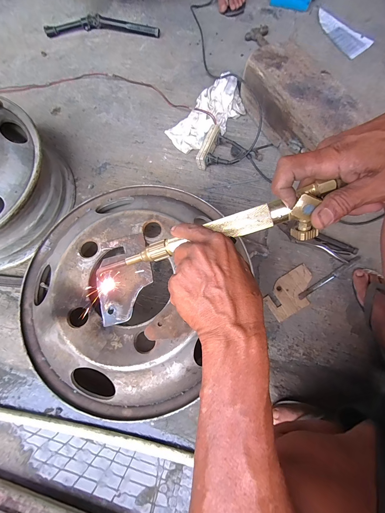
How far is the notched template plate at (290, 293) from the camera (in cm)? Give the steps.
Edges: (265, 304), (311, 274)
Physical size ≈ 14.2 cm
Size in the image = √((311 − 265)² + (304 − 274)²) = 55 px
Focal length ≈ 230 px
Distance = focal length × physical size / size in the image = 230 × 14.2 / 55 = 59.4 cm
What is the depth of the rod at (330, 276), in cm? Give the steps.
Edges: (299, 298), (360, 256)
Physical size ≈ 19.2 cm
Size in the image = √((360 − 299)² + (298 − 256)²) = 74 px
Distance = focal length × physical size / size in the image = 230 × 19.2 / 74 = 59.7 cm
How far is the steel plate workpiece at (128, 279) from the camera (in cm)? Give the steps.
Edges: (118, 239), (131, 315)
Physical size ≈ 13.3 cm
Size in the image = √((131 − 118)² + (315 − 239)²) = 77 px
Distance = focal length × physical size / size in the image = 230 × 13.3 / 77 = 39.7 cm
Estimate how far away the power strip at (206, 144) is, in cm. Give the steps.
Edges: (218, 125), (198, 168)
Physical size ≈ 14.3 cm
Size in the image = √((218 − 198)² + (168 − 125)²) = 47 px
Distance = focal length × physical size / size in the image = 230 × 14.3 / 47 = 70.0 cm
